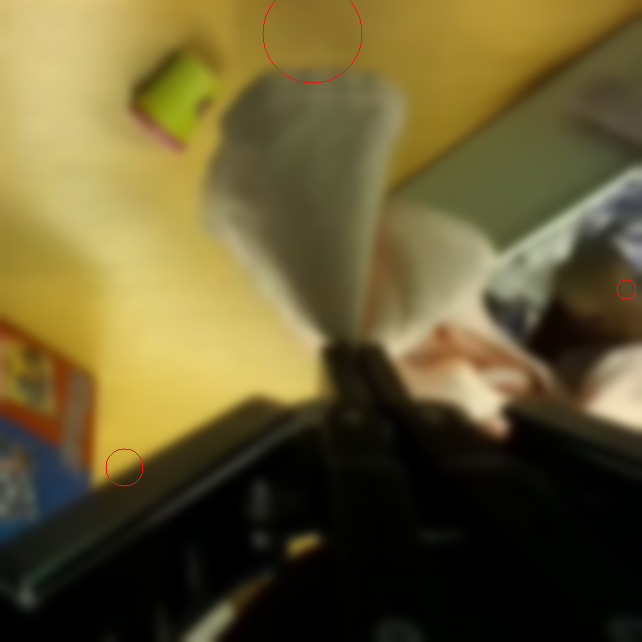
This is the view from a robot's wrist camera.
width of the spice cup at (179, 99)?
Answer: 5.9 cm
